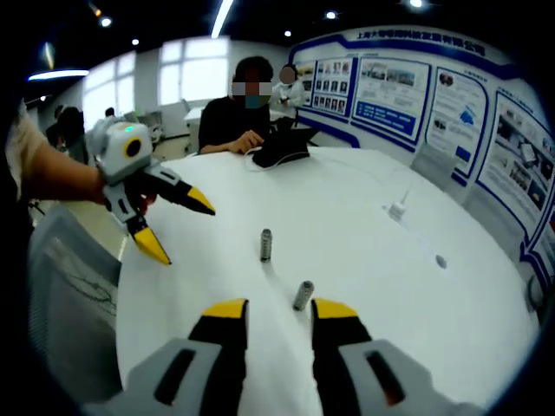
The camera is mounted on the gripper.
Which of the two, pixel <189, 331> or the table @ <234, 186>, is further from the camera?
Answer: The table @ <234, 186>
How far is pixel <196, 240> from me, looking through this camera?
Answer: 11.3 inches
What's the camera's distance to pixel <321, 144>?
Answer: 128.0 inches
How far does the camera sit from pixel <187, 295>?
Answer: 8.0 inches
